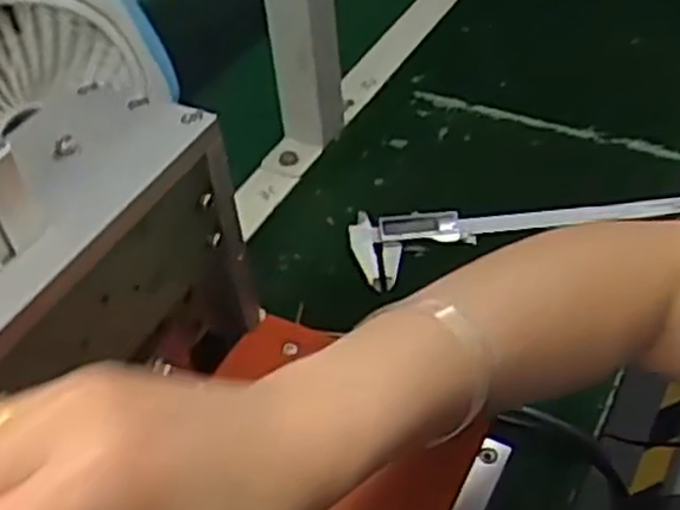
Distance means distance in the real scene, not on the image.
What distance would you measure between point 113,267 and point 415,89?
1.686ft

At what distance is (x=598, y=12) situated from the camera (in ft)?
2.879

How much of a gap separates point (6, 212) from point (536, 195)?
46.5cm

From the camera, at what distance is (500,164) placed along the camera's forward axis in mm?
714

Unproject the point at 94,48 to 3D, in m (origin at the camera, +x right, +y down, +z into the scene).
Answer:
(-0.163, -0.137, 0.571)

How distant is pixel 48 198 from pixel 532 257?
0.204 m

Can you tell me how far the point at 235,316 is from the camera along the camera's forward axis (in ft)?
1.502

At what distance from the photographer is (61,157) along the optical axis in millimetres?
366

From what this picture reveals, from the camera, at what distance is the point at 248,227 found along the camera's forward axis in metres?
0.694

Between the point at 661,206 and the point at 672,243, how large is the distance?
0.967ft

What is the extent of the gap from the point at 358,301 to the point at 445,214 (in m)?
0.103

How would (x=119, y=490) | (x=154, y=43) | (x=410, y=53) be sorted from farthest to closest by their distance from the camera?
(x=410, y=53) → (x=154, y=43) → (x=119, y=490)

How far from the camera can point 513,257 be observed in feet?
1.237

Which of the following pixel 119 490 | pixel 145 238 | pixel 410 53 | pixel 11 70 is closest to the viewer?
pixel 119 490

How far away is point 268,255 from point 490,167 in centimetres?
20.0

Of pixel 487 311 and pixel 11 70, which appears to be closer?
pixel 487 311

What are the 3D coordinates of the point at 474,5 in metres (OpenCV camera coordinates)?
(0.148, -0.275, 0.946)

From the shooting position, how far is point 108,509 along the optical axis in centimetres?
21.3

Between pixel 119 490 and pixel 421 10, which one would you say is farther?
pixel 421 10

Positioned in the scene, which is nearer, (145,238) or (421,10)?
(145,238)

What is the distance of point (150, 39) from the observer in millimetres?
613

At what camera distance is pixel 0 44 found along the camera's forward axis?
527 millimetres

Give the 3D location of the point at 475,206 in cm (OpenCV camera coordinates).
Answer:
(10.6, -3.8, 67.1)
